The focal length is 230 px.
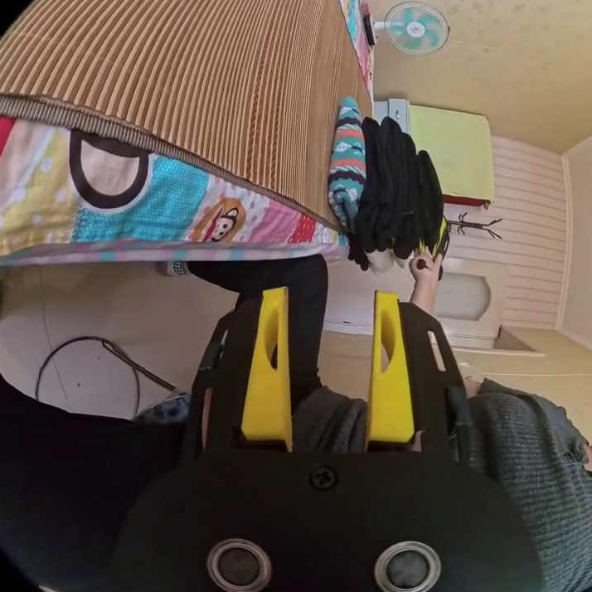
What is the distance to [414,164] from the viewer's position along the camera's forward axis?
494mm

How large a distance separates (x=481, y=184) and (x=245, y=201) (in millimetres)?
2228

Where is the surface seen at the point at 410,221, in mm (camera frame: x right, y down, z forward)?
(283, -189, 521)

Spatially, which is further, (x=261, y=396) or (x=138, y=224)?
(x=138, y=224)

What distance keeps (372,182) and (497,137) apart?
2.475 meters

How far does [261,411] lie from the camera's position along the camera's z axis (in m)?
0.069

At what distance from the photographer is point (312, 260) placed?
492 mm

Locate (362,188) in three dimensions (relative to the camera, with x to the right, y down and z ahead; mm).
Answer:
(154, -260, 511)

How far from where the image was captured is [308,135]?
352 millimetres

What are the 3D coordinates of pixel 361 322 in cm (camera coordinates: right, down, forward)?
(67.6, 28.2, 233.4)

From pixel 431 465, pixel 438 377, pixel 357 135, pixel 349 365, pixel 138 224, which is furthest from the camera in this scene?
pixel 349 365

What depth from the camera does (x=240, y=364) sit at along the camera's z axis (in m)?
0.084

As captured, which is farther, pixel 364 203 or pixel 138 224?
pixel 364 203

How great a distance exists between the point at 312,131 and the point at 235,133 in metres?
0.232

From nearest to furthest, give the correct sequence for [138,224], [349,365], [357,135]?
1. [138,224]
2. [357,135]
3. [349,365]

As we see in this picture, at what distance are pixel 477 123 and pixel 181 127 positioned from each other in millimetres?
2509

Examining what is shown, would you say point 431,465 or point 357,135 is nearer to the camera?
point 431,465

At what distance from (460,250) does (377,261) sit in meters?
1.747

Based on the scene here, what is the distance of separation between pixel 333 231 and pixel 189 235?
42.0cm

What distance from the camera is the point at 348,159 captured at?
492 millimetres

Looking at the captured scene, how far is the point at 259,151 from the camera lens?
244mm

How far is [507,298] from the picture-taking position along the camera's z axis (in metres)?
1.780

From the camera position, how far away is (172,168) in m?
0.148
